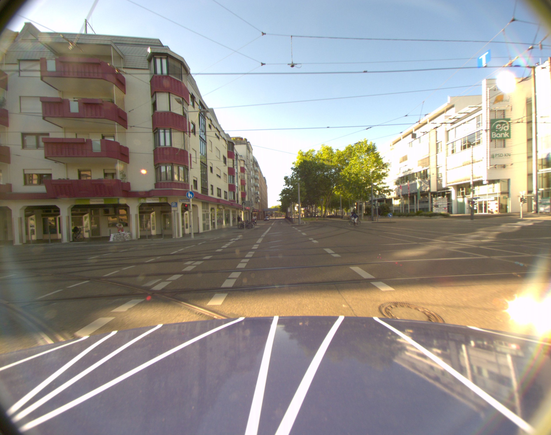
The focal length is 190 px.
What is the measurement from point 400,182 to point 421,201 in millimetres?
11156

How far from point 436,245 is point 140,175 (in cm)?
2002

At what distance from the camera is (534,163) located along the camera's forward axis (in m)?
32.6

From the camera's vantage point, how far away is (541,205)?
3209cm

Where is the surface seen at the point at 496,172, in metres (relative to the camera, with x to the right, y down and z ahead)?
(40.60, -8.66, 35.80)

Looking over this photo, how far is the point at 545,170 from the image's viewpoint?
3149cm

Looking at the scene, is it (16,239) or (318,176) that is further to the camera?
(318,176)

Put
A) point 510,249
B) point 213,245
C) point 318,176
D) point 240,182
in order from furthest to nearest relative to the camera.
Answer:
point 318,176 > point 240,182 > point 213,245 > point 510,249

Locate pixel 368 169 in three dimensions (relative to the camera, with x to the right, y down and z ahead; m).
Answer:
(16.21, -8.81, 34.29)

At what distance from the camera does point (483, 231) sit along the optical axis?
507 inches

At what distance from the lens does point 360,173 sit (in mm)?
40288

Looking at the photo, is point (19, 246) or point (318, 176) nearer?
point (19, 246)

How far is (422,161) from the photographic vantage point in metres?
52.9

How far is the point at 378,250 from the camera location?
8136mm

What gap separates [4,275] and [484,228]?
26518mm

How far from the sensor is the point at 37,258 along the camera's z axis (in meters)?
9.53

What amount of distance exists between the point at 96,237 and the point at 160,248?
1332 cm

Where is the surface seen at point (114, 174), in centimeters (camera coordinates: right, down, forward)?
(-1313, -365, 1568)

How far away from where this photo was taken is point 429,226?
18.1m

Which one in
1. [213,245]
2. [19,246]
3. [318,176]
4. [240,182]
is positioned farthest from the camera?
[318,176]

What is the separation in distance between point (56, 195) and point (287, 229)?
1815 centimetres

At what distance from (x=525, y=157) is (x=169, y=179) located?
58541mm

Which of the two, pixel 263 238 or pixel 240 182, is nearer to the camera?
pixel 263 238
